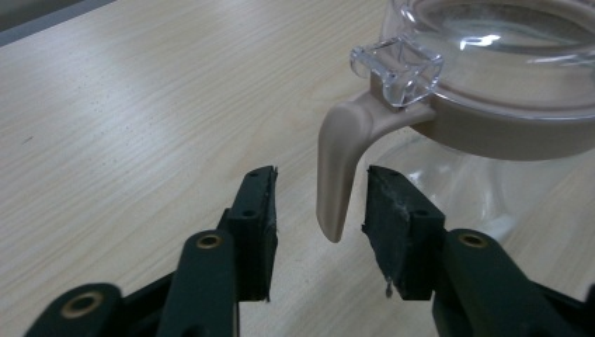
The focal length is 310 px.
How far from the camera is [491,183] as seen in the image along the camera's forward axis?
0.570 feet

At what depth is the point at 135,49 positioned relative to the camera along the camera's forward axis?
1.016ft

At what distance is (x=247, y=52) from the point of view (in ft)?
0.933

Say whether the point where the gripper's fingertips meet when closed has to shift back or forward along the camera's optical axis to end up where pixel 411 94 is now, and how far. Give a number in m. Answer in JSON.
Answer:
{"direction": "back", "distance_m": 0.024}

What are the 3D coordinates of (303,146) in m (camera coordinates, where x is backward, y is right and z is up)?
(-0.206, 0.004, 0.015)

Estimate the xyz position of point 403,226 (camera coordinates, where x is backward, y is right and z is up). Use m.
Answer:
(-0.075, 0.026, -0.014)

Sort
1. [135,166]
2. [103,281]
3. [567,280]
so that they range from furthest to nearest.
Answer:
[135,166]
[103,281]
[567,280]

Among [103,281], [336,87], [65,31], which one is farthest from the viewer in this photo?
[65,31]

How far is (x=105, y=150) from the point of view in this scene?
22.1 centimetres

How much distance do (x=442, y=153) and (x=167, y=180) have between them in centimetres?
17.8

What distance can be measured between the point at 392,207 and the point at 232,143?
0.153m

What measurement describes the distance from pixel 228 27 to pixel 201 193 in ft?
0.679

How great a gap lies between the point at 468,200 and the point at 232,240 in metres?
0.150

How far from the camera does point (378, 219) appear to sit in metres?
0.093

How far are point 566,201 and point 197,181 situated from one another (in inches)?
8.37

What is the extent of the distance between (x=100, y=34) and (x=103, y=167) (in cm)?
21.3

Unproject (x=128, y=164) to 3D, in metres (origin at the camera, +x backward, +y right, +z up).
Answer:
(-0.211, -0.118, 0.003)

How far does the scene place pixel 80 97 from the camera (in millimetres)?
267

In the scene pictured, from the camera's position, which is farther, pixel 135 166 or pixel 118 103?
pixel 118 103

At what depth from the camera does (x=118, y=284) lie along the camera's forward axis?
0.159 m

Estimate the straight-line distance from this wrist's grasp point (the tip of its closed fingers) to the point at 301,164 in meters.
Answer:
0.084

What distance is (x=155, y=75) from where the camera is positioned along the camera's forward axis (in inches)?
10.93

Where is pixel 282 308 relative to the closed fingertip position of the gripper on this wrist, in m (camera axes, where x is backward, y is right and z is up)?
(-0.032, -0.017, -0.059)

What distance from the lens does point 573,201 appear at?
0.162 meters

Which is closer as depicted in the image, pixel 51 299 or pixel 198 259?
pixel 198 259

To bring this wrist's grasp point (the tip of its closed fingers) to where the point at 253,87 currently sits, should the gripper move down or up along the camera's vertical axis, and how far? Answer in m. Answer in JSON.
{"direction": "up", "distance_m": 0.074}

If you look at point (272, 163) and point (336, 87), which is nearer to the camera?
point (272, 163)
